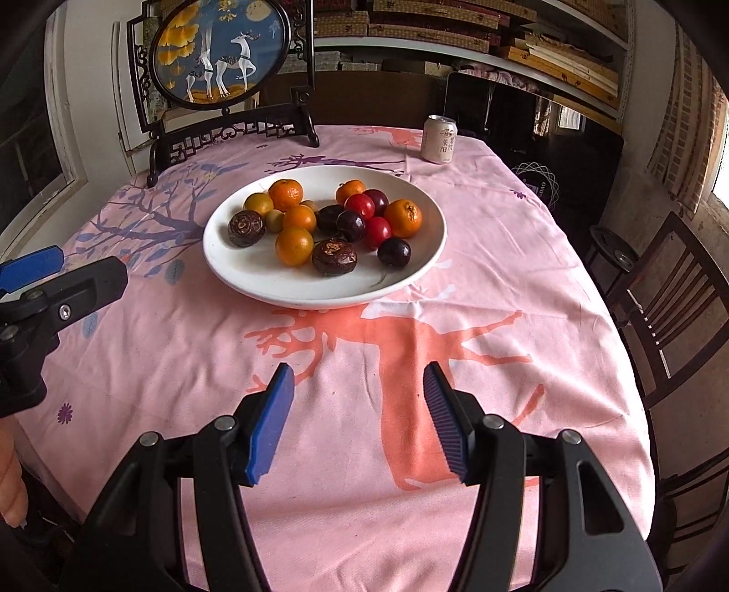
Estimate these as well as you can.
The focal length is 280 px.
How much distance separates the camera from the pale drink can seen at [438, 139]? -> 44.6 centimetres
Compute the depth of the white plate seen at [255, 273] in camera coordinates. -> 25.3 centimetres
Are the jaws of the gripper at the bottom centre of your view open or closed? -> Open
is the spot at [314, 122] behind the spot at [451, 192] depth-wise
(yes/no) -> yes
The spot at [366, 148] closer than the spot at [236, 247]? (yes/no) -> no
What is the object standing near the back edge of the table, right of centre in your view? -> A pale drink can
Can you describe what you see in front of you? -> A table with a pink patterned cloth holds a white plate of assorted small fruits, with a drink can and an ornate framed picture of deer behind it.
